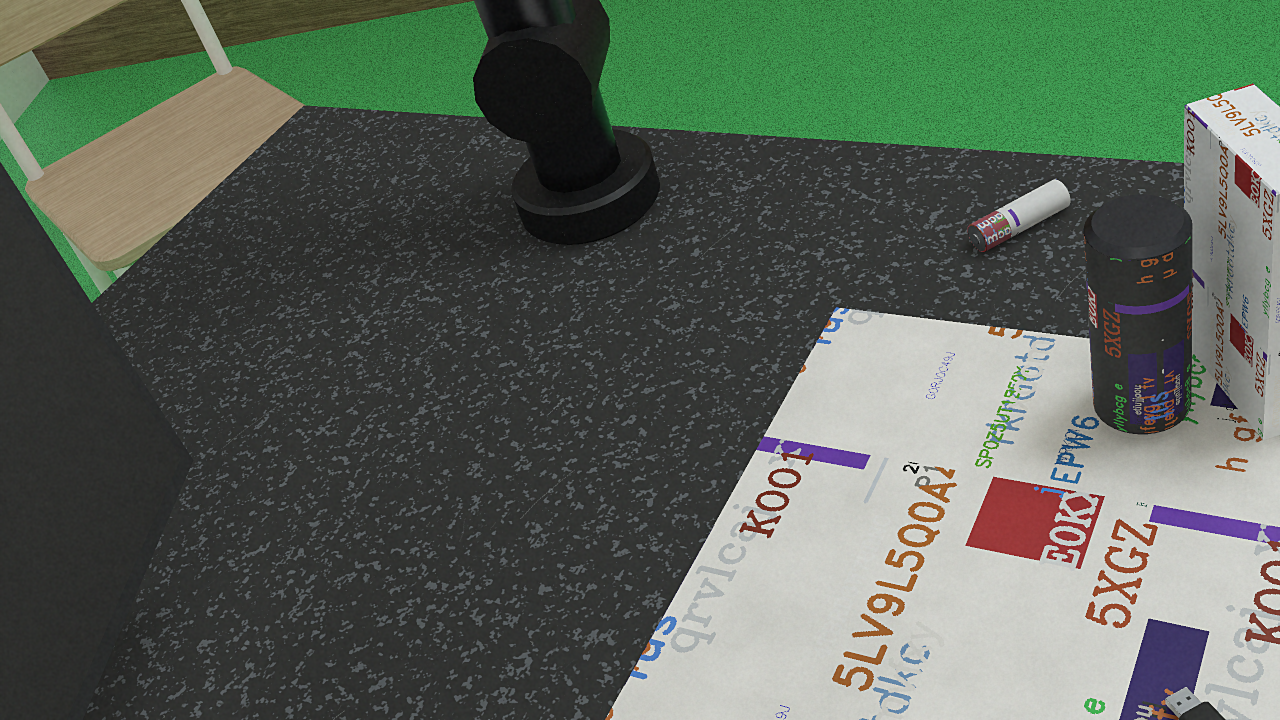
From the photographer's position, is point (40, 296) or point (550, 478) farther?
point (550, 478)

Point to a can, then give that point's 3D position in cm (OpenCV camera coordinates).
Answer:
(1140,312), at (26.0, -2.5, 72.5)

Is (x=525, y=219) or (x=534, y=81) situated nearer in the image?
(x=534, y=81)

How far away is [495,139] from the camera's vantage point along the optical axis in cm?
122.1

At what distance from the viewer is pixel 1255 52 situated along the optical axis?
259.0 centimetres

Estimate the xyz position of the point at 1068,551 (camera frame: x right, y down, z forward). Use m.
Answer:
(0.227, 0.102, 0.740)

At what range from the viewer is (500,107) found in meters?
1.00

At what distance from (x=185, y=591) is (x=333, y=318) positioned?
0.27 metres

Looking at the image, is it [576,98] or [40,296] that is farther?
[576,98]

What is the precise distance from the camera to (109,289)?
1.19 m

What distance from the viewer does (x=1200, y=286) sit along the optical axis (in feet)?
2.56

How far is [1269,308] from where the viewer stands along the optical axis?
70.3 cm

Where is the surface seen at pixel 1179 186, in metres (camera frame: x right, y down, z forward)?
(0.364, -0.117, 0.943)

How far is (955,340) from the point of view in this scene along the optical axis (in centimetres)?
88.3

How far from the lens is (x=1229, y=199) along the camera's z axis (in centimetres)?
70.9

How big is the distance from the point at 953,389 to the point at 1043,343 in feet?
0.21

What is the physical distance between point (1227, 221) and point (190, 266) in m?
0.83

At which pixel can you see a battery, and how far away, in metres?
[1018,215], 0.934 metres

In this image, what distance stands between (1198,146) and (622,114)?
7.650 feet
